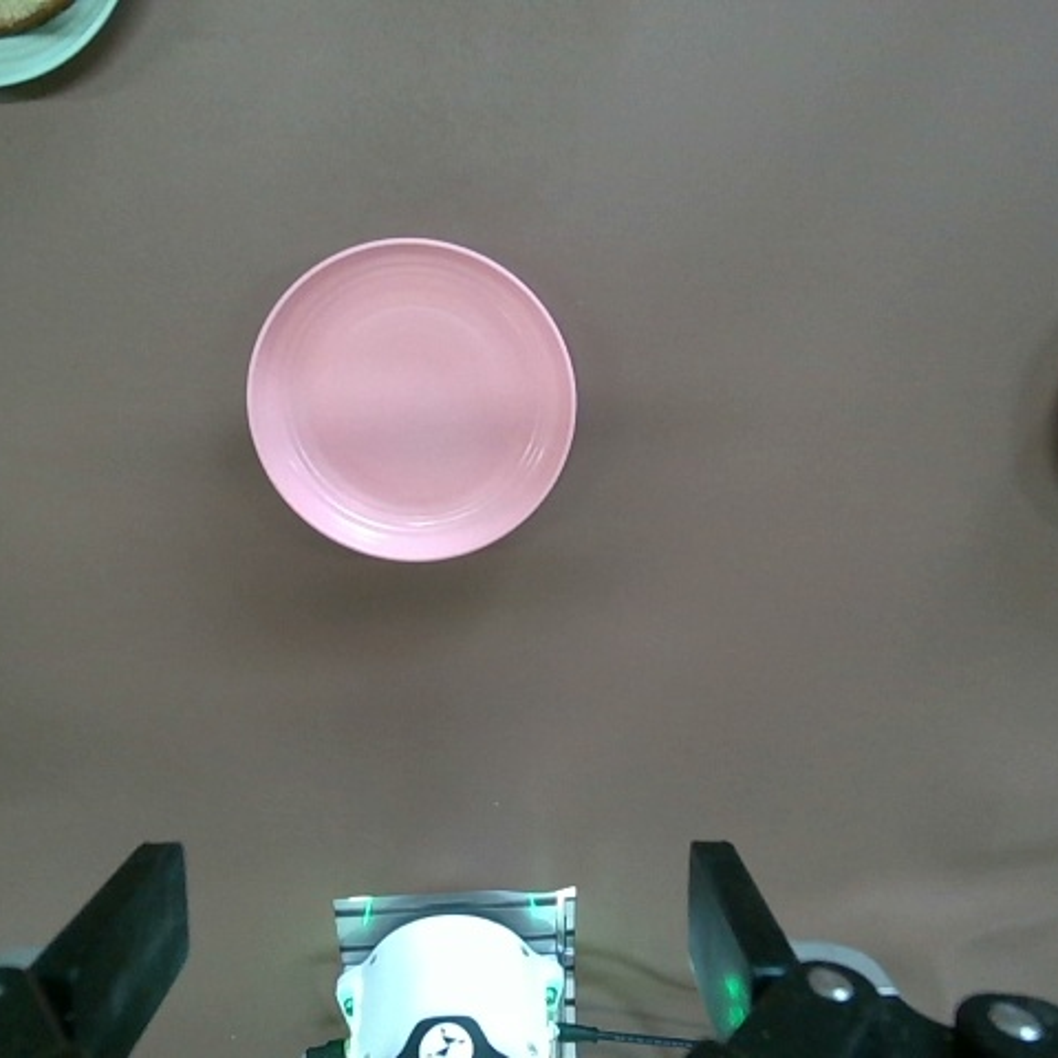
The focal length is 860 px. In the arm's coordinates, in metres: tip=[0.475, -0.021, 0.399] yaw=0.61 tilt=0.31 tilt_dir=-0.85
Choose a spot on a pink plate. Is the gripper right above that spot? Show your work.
Pink plate: at (411, 384)
Going straight down, the gripper lands at: (452, 393)
Offset right in the picture ≈ -0.026 m
Offset up in the picture ≈ 0.006 m
Picture right, in the arm's axes = (cos(yaw), sin(yaw)) = (cos(0.61), sin(0.61)) = (0.820, 0.573)
Picture up, in the arm's axes = (-sin(yaw), cos(yaw)) = (-0.573, 0.820)
Move = offset right × picture right + offset up × picture up = -0.026 × (0.820, 0.573) + 0.006 × (-0.573, 0.820) = (-0.025, -0.010) m
New position = tip + move = (0.475, -0.021) + (-0.025, -0.010) = (0.450, -0.031) m
Length of the move = √((-0.025)² + (-0.010)²) = 0.027 m
Lined up (within 0.02 m)? 0.027 ≥ 0.02, so no
